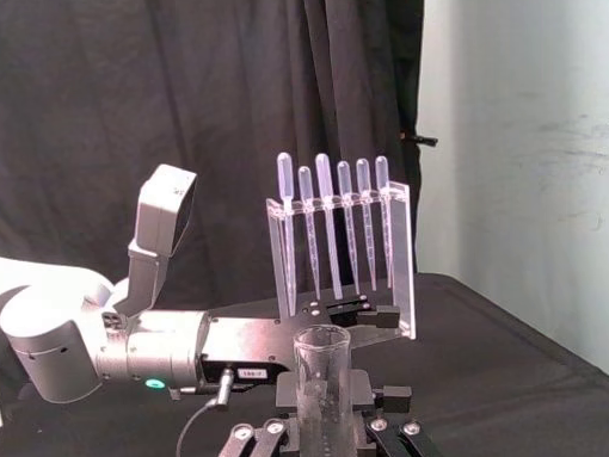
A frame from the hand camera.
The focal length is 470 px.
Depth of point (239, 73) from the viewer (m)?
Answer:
Approximately 1.105 m.
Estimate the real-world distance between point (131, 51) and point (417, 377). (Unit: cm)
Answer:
Around 98.4 cm.
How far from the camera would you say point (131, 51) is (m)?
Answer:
1.096 m or so.
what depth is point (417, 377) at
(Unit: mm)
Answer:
Depth: 509 mm.
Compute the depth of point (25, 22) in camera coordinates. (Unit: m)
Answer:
The camera is 1.083 m from point (25, 22).
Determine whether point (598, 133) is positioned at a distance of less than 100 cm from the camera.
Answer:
yes
